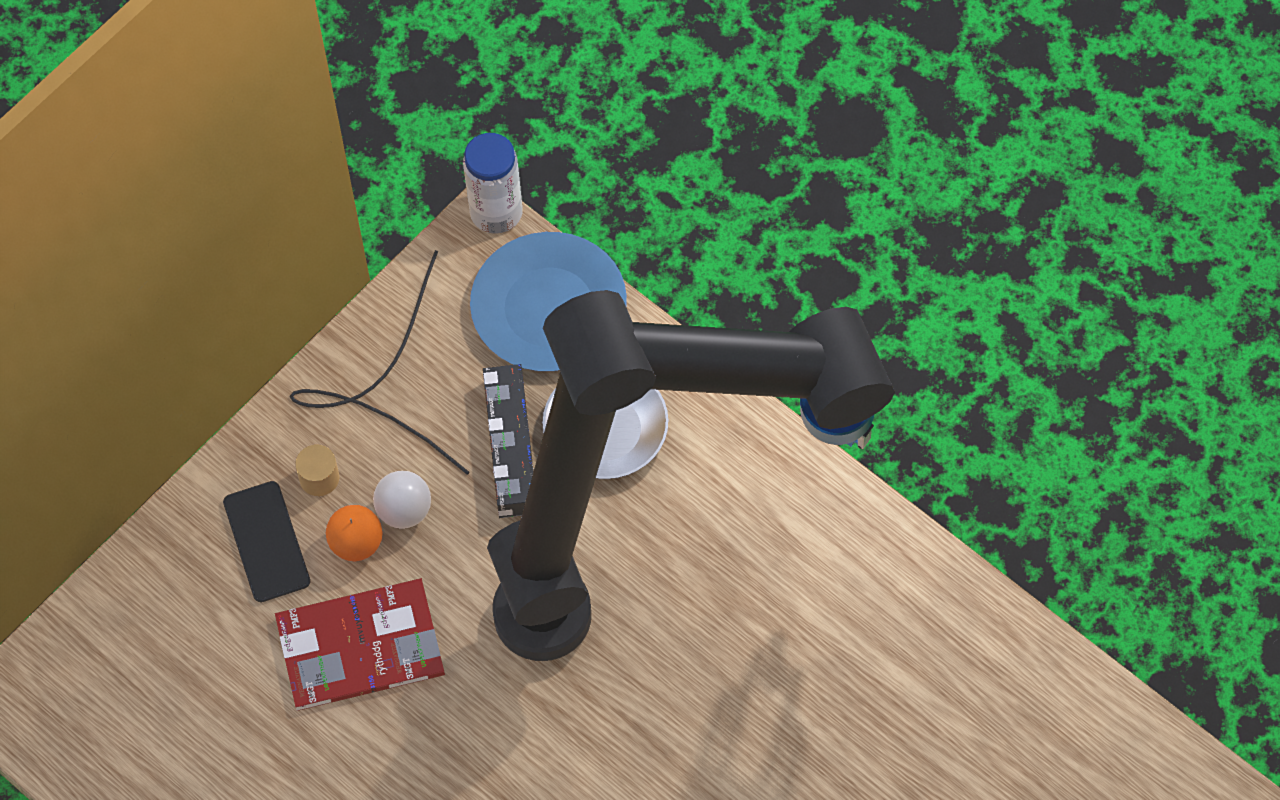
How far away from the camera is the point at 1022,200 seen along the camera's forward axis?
5.086 meters

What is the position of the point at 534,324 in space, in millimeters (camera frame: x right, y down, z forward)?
(-129, -92, 4256)

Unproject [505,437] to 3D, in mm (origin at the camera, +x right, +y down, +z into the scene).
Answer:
(-160, 45, 4153)

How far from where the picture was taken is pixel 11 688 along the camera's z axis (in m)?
4.069

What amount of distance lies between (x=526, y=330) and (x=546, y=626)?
0.411m

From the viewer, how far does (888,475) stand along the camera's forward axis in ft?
16.079

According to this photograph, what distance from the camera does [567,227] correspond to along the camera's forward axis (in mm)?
5083

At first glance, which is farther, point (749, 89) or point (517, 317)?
point (749, 89)

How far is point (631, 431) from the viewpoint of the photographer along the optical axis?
4191 mm

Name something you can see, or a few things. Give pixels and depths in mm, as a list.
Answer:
- cylinder (317, 470): 4133 mm
- jar (492, 183): 4199 mm

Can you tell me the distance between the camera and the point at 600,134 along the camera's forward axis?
514.9 centimetres

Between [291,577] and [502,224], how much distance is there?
52.1cm

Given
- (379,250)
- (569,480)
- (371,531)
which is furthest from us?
(379,250)

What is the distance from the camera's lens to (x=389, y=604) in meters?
4.091

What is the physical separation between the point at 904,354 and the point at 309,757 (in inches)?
51.66

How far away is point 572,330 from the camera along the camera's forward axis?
3507mm

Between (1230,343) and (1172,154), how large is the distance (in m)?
0.317

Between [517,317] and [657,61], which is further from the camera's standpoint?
[657,61]
